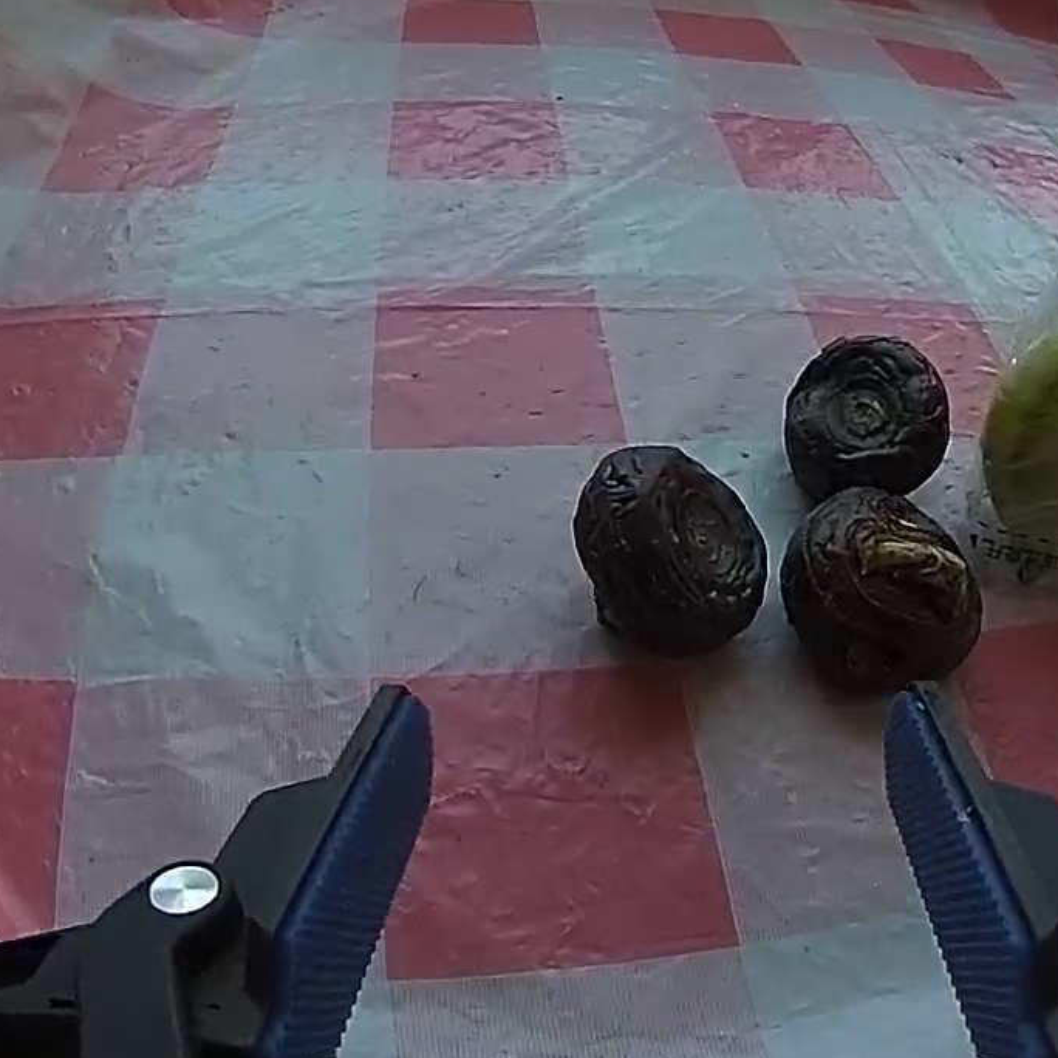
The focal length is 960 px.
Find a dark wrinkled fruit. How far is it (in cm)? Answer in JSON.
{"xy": [672, 549], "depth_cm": 15.8}
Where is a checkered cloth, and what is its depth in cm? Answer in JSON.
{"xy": [156, 172], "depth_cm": 25.5}
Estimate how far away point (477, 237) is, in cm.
25.6
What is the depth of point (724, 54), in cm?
37.7
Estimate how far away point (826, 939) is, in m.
0.144
